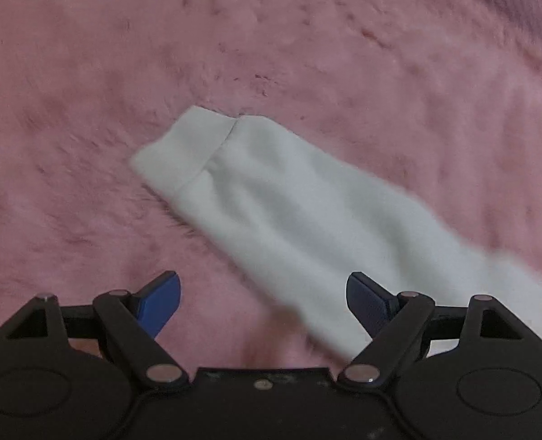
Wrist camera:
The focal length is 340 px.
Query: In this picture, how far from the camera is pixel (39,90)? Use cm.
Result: 30.3
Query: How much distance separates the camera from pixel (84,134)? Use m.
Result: 0.286
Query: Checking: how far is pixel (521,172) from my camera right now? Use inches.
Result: 18.1
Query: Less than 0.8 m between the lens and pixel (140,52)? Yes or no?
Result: Yes.
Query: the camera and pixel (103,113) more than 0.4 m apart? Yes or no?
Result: No.
